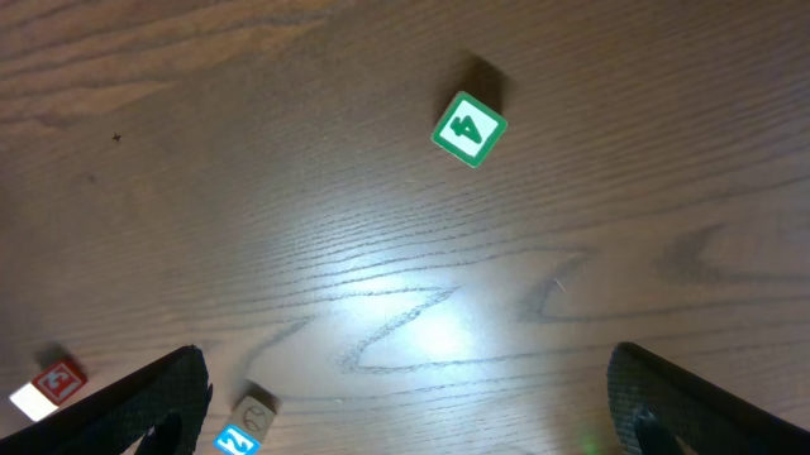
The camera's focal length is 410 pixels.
Measured only along the gripper's pointing direction, how far away from the fingertips is the block at (x=471, y=127)? No need to be exact.
Answer:
About 14 cm
Aligning with the block at (x=471, y=127). Lateral correction? Vertical correction? No need to be exact.
Answer:
4 cm to the right and 3 cm up
